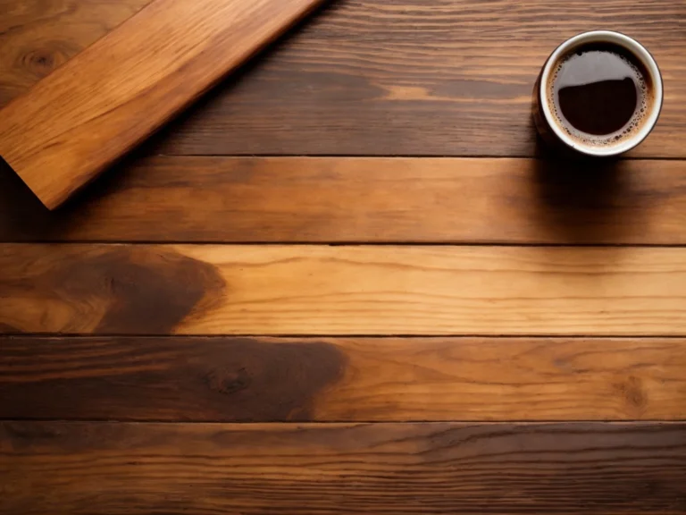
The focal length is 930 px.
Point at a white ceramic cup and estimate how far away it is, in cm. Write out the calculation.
Location: (554, 124)
Opposite edges: (538, 130), (654, 60)
Size in the image = sqrt((654 - 538)**2 + (130 - 60)**2) = 135 px
Actual size ~ 8.4 cm
Depth = focal length * actual size / size in the image = 930 * 8.4 / 135 = 57.9 cm
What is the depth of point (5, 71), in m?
0.613
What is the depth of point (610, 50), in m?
0.581
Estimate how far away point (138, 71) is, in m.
0.599
